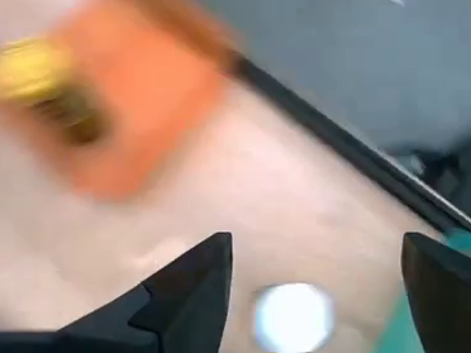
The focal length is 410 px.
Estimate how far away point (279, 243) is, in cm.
38.3
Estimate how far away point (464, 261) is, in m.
0.086
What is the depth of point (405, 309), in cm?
37.8
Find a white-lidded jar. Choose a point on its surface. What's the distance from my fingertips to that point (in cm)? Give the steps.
Where the fingertips would meet: at (317, 245), depth ≈ 10.9 cm
White-lidded jar: at (293, 318), depth ≈ 26.6 cm
Ahead = object depth - fingertip depth = 26.6 - 10.9 = 15.7 cm
Right of the fingertips ≈ -0.1 cm
Down from the fingertips ≈ 7.4 cm
Distance = √(ahead² + right² + down²) = √(15.7² + (-0.1)² + 7.4²) = 17.4 cm
